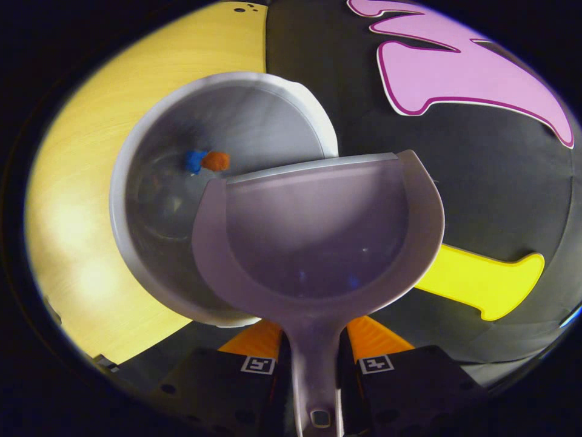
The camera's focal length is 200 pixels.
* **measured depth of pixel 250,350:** 8.1 cm.
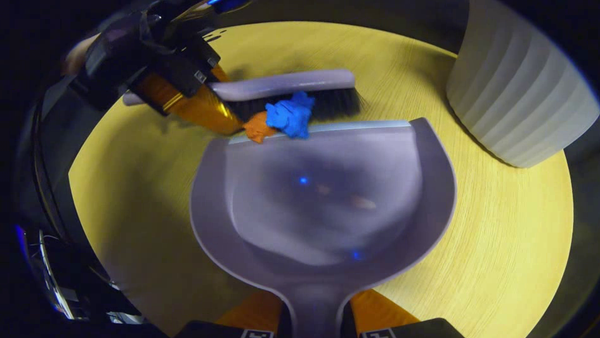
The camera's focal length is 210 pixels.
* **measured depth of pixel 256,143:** 19.1 cm.
